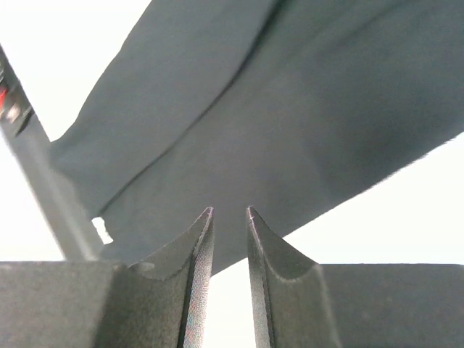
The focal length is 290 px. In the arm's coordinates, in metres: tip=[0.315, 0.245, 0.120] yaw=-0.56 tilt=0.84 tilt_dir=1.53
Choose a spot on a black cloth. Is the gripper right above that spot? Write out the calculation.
Black cloth: at (279, 106)
Spot straight below the gripper: (291, 182)
Error right in the picture ≈ -0.011 m
Error up in the picture ≈ 0.061 m
Picture right, in the arm's axes = (cos(yaw), sin(yaw)) = (cos(-0.56), sin(-0.56)) = (0.847, -0.531)
Picture up, in the arm's axes = (-sin(yaw), cos(yaw)) = (0.531, 0.847)
Move = error right · picture right + error up · picture up = -0.011 · (0.847, -0.531) + 0.061 · (0.531, 0.847) = (0.023, 0.058) m
Target = tip + move = (0.315, 0.245) + (0.023, 0.058) = (0.338, 0.303) m
Length of the move = √(0.023² + 0.058²) = 0.062 m
Lined up (within 0.02 m)? 0.062 ≥ 0.02, so no
